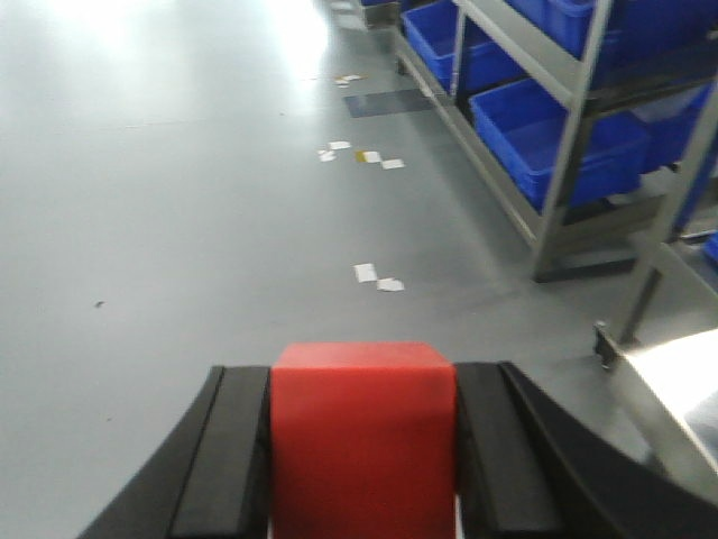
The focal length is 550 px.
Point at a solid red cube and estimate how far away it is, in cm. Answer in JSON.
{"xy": [362, 410], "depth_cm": 9.8}
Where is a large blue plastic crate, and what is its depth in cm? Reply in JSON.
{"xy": [519, 120], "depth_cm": 170.7}
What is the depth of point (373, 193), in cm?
175.5
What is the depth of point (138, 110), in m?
2.126
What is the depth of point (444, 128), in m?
2.045
